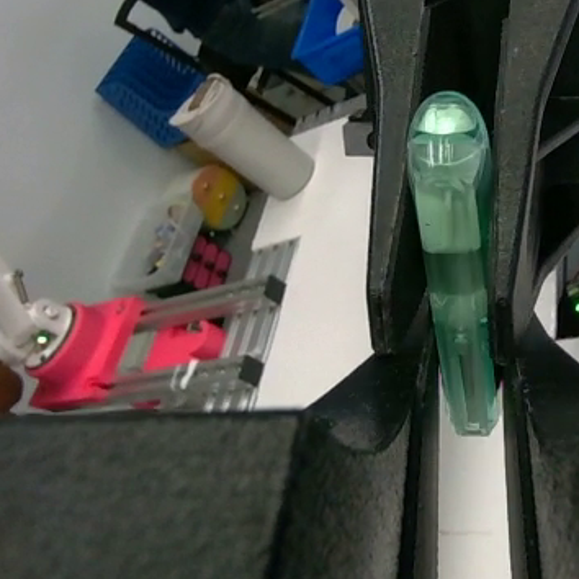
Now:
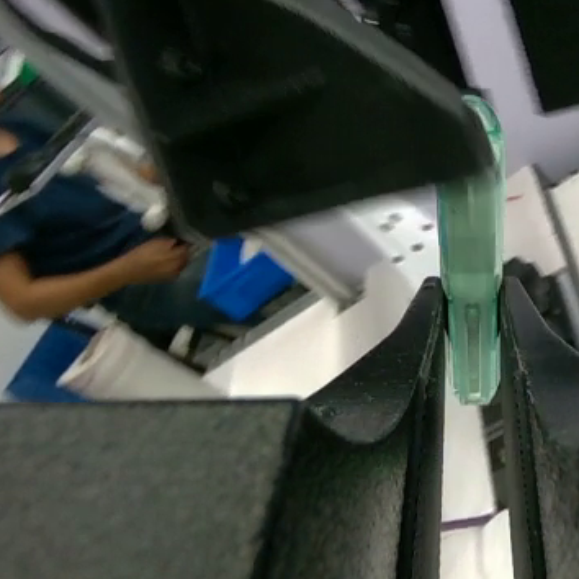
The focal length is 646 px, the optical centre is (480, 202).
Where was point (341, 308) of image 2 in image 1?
hidden
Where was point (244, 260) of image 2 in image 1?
[339, 31]
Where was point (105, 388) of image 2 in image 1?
[211, 136]
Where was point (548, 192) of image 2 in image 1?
out of view
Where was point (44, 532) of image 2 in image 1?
on the gripper
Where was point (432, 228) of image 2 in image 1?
hidden
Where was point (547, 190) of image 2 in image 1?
out of view
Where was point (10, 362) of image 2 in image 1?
[100, 65]
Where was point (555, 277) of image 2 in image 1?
out of view
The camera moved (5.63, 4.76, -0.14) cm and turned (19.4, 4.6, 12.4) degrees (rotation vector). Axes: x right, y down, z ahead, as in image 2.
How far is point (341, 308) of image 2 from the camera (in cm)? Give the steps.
Same point in image 1: hidden, so can't triangulate
Depth ≈ 84.7 cm
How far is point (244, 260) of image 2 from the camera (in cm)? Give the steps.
Same point in image 1: (339, 31)
Lens distortion: small
With the camera's turn undone = (339, 31) rotated by (-19.4, -4.6, -12.4) degrees = (277, 291)
Shift in x = 277 - 244 = 33 px
Pixels from centre = 277 - 480 = -203 px
Depth = (focal length · move right - pixels from centre · move ahead) / shift = (646 · 5.63 - (-203) · (-0.14)) / 33 = (3636.98 - 28.42) / 33 = 3608.56 / 33 = 109.4 cm
